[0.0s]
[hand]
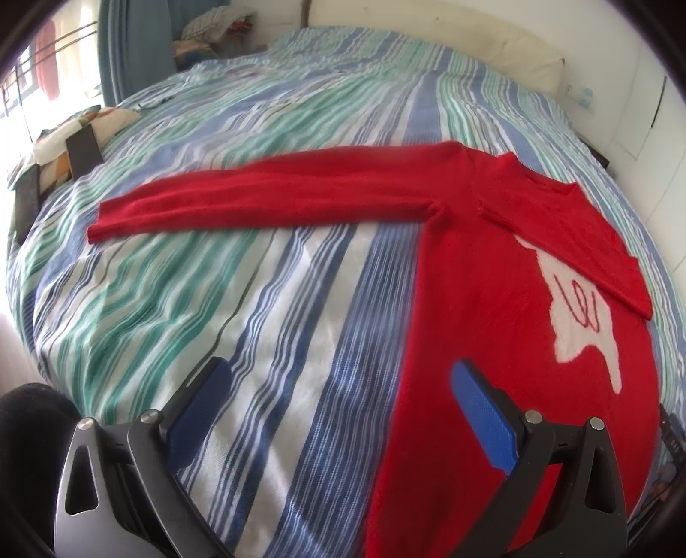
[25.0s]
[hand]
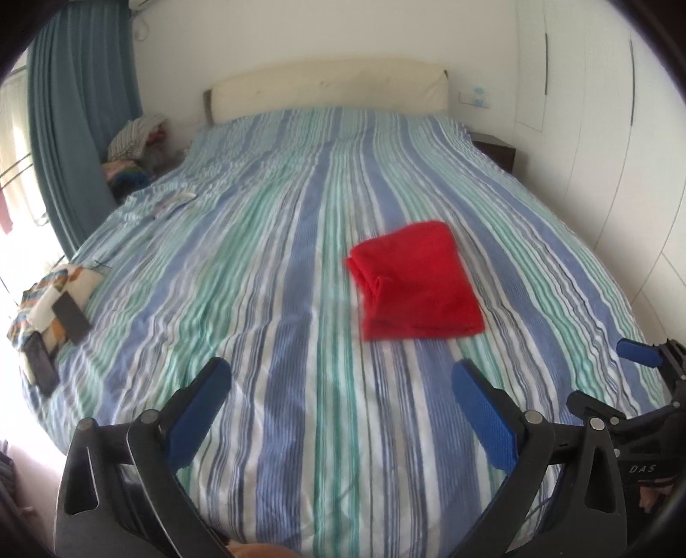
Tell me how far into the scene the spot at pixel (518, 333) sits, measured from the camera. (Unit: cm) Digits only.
34.7
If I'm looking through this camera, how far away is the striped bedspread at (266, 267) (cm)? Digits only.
50.3
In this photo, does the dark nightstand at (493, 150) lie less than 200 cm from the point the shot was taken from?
yes
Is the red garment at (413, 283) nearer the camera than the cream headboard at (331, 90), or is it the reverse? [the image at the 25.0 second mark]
red garment
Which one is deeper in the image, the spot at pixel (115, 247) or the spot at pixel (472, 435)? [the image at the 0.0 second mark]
spot at pixel (115, 247)
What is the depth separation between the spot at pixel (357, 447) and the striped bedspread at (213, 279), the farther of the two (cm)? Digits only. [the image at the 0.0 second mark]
5.4
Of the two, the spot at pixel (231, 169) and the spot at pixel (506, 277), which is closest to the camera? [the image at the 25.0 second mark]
spot at pixel (506, 277)
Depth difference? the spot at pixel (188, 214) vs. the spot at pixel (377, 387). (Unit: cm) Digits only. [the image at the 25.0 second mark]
42.9
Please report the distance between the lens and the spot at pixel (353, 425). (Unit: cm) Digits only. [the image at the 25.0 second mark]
28.0
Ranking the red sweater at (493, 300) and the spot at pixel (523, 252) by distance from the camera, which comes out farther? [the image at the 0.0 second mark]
spot at pixel (523, 252)
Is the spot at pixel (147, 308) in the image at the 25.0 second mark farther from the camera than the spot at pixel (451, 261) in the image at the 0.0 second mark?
yes
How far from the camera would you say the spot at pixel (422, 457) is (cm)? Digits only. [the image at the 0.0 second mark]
10.3
